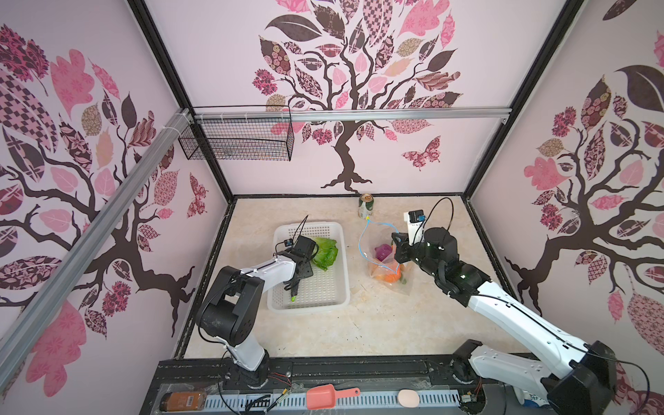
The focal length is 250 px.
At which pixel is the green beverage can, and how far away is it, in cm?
(368, 198), 107.5 cm
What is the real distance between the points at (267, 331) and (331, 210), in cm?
58.0
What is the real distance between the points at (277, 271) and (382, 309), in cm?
46.1
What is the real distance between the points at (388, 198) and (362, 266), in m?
0.410
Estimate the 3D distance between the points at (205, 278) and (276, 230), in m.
0.363
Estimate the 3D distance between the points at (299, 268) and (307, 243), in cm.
9.7
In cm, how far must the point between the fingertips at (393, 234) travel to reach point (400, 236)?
6.5
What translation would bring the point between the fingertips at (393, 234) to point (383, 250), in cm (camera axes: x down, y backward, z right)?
6.9, -14.7, -0.4
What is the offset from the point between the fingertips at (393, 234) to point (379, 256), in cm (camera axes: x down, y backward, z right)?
9.1, -15.0, -1.9
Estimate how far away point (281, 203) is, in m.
1.223
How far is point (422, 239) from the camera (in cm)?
69.0
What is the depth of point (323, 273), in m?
0.970
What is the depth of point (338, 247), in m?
0.961
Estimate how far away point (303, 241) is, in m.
0.786
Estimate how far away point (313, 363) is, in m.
0.791
